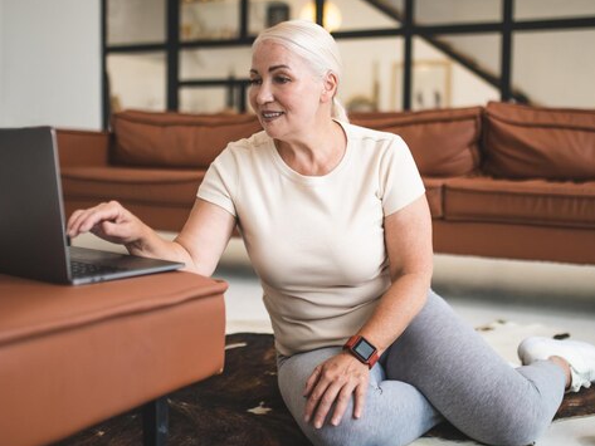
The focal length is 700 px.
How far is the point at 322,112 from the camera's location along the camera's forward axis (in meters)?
1.41

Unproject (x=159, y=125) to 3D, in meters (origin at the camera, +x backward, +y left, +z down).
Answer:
(-4.12, 0.81, -0.57)

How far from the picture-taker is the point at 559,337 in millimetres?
2283

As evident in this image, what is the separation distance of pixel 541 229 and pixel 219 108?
407cm

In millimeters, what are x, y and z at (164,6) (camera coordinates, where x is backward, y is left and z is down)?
(-6348, 1199, -1949)

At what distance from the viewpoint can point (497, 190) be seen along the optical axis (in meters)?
2.70

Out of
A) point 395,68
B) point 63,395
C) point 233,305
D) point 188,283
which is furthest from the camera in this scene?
point 395,68

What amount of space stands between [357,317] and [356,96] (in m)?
4.53

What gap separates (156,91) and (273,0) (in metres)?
1.35

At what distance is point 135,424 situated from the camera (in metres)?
1.48

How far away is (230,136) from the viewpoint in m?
3.85

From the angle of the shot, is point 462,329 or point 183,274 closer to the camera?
point 183,274

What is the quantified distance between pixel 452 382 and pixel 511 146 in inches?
80.5

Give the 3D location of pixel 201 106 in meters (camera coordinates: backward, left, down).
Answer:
(-6.27, 0.85, -1.04)

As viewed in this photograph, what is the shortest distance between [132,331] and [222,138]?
2.98m

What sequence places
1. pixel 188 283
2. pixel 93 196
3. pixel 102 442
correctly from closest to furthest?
pixel 188 283, pixel 102 442, pixel 93 196

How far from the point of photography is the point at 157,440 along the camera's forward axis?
1090 mm

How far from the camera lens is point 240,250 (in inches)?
164

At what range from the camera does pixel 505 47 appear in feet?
16.7

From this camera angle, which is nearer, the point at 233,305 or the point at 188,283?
the point at 188,283

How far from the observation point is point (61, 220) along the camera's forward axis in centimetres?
92

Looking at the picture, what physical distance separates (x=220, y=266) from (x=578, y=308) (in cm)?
174

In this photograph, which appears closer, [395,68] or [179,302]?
[179,302]
